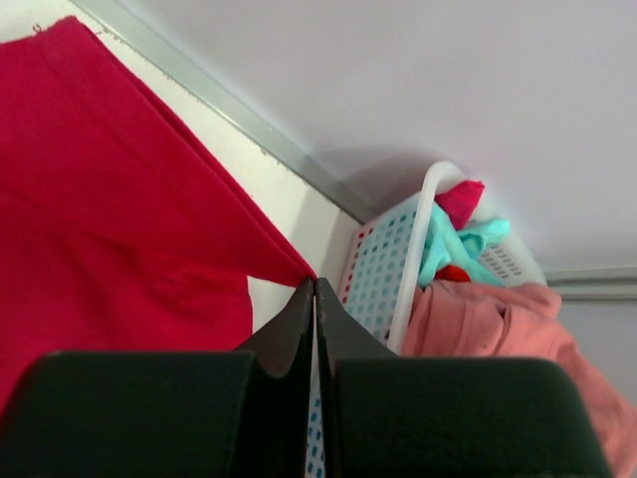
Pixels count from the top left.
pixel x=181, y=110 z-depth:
10.7 inches.
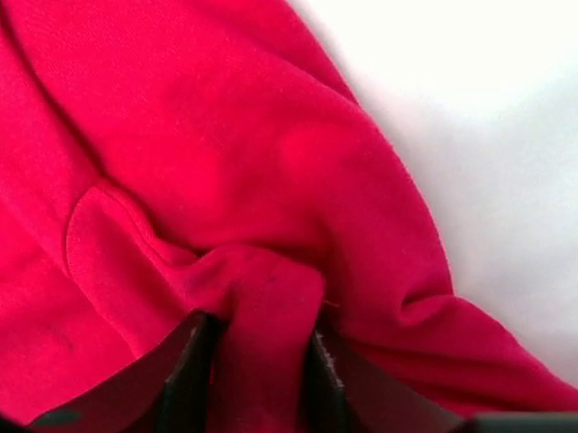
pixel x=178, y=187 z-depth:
5.4 inches.
